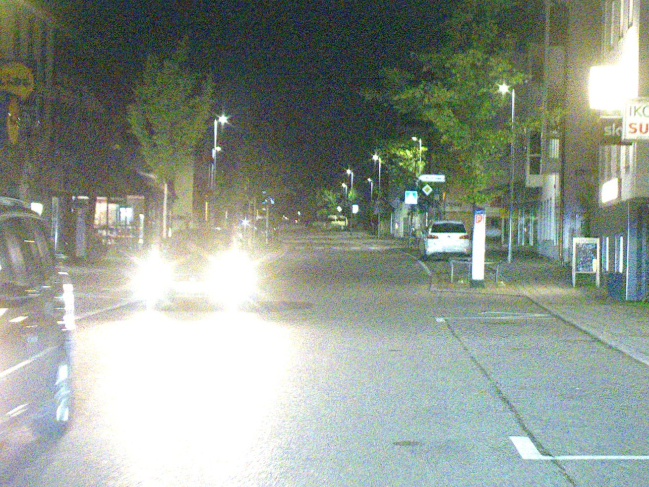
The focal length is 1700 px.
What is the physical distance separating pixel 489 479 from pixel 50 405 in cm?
286

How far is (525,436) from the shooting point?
12.4 meters

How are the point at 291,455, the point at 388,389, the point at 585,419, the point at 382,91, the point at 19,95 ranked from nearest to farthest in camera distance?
the point at 291,455 < the point at 585,419 < the point at 388,389 < the point at 382,91 < the point at 19,95

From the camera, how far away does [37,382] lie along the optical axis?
34.3 feet

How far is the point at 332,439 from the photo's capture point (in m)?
12.3

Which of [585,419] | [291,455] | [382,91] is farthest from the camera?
[382,91]

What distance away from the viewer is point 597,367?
18.3m

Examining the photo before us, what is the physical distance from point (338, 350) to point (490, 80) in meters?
21.1

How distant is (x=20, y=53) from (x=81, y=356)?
1674 inches

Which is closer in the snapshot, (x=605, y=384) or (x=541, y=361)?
(x=605, y=384)

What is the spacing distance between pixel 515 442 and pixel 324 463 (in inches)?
67.4

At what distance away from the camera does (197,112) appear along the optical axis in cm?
4166

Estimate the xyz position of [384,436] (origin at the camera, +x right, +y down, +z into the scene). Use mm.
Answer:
(439, 1404, 12449)

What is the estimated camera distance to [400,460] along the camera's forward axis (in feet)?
36.7

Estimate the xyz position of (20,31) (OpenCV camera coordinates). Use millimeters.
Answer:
(-10267, -7101, 57652)

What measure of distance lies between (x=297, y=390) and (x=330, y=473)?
522 centimetres

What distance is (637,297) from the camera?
3386cm

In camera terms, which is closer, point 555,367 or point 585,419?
point 585,419

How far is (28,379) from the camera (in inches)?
403

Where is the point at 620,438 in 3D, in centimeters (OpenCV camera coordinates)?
(216, 142, 1236)

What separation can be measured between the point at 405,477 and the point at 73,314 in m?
2.72

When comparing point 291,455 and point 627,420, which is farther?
point 627,420

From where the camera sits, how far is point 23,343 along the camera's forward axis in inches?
393
